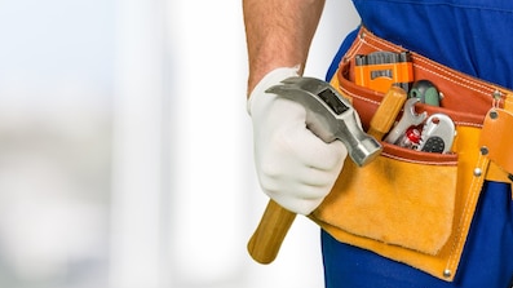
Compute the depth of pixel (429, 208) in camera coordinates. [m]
About 1.534 m.
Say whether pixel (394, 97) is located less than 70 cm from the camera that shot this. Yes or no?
No.
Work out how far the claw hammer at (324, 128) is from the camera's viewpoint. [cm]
Depth: 153.9 cm.
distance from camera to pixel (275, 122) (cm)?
Its depth is about 158.8 cm.
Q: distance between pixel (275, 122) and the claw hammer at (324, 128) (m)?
0.072 m
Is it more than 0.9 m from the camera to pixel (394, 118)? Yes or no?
Yes.
